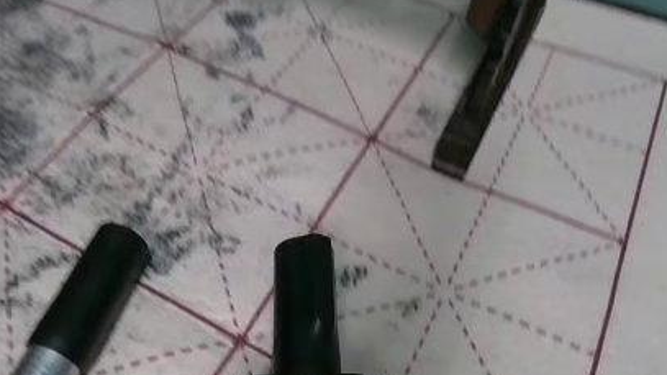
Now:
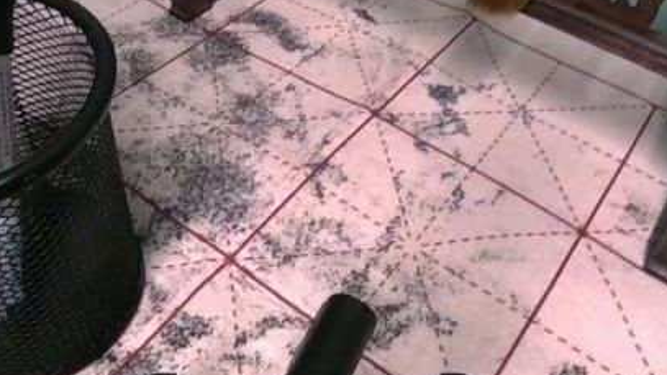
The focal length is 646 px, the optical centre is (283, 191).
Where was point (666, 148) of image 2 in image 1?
[461, 51]
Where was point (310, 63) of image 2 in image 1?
[105, 3]
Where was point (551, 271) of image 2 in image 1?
[337, 179]
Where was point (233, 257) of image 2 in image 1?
[8, 203]
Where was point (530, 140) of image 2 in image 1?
[326, 57]
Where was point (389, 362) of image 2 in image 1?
[167, 286]
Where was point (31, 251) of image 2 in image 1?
out of view
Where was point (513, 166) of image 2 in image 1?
[307, 83]
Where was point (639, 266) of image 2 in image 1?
[427, 165]
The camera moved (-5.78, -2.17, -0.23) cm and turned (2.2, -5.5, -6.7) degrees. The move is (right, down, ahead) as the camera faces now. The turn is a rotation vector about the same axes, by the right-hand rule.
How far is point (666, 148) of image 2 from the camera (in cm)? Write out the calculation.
Match in image 1: (461, 51)
Lens distortion: small
Corrected for the turn = (461, 51) rotated by (-2.2, 5.5, 6.7) degrees = (542, 98)
Parallax in x = 542 - 666 = -124 px
Pixels from centre = 542 - 283 = 259 px
Depth = (focal length · move right - pixels from centre · move ahead) / parallax = (646 · (-5.78) - 259 · (-0.23)) / (-124) = (-3733.88 - (-59.57)) / (-124) = -3674.31 / (-124) = 29.6 cm
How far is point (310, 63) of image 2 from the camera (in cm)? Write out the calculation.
Match in image 1: (105, 3)
Lens distortion: small
Corrected for the turn = (105, 3) rotated by (-2.2, 5.5, 6.7) degrees = (192, 18)
Parallax in x = 192 - 310 = -118 px
Pixels from centre = 192 - 283 = -91 px
Depth = (focal length · move right - pixels from centre · move ahead) / parallax = (646 · (-5.78) - (-91) · (-0.23)) / (-118) = (-3733.88 - 20.93) / (-118) = -3754.81 / (-118) = 31.8 cm
